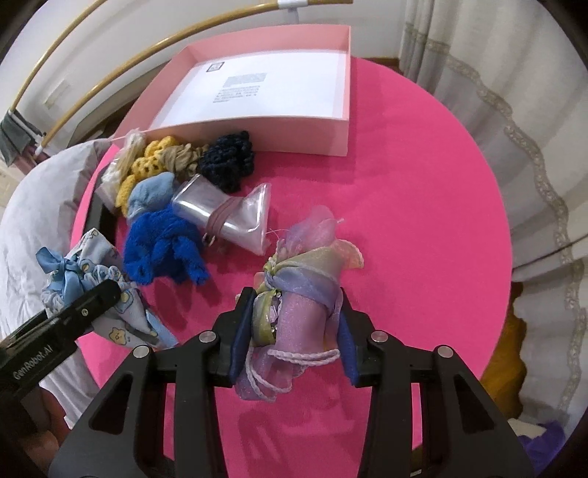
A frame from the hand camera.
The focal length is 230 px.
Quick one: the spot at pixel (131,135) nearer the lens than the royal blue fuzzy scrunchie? no
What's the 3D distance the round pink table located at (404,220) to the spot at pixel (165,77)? 15.6 in
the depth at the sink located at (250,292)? not in view
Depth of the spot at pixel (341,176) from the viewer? 7.4 in
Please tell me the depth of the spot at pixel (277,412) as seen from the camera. 5.3 in
